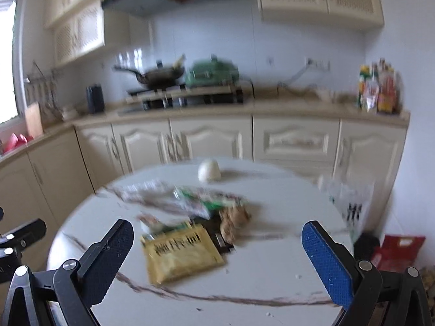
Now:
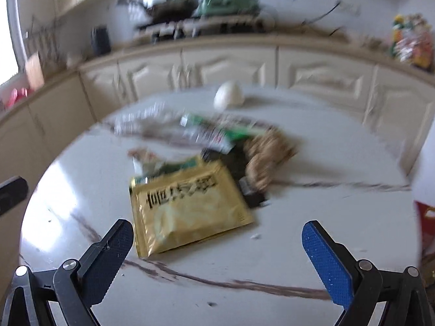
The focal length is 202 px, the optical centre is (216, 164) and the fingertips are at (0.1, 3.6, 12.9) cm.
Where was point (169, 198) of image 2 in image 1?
[170, 248]
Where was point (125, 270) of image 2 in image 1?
[142, 293]
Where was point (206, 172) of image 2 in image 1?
[192, 232]
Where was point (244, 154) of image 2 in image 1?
[219, 219]
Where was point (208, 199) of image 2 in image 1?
[195, 248]
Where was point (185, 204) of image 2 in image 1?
[180, 252]
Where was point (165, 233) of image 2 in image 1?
[168, 269]
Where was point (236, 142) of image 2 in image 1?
[213, 211]
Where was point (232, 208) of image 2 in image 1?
[210, 254]
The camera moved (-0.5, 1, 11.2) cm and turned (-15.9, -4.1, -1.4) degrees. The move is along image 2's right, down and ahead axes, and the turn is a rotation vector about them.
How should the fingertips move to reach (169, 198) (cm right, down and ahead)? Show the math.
Match in image 1: (170, 248)
Lens distortion: too large to triangulate
Depth by eye ≈ 17.9 cm
Right of the camera ≈ -4.2 cm
Down from the camera ≈ 3.2 cm
From the fingertips = (right, down, depth) - fingertips = (-4.2, 3.2, 17.9) - (0.1, 3.6, 12.9) = (-4.3, -0.4, 5.0) cm
Between the fingers? no
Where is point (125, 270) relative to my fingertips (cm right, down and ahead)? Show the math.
Match in image 1: (142, 293)
Lens distortion: too large to triangulate
Depth by eye ≈ 14.6 cm
Right of the camera ≈ -7.9 cm
Down from the camera ≈ 9.3 cm
From the fingertips = (right, down, depth) - fingertips = (-7.9, 9.3, 14.6) - (0.1, 3.6, 12.9) = (-8.0, 5.7, 1.7) cm
Between the fingers? no
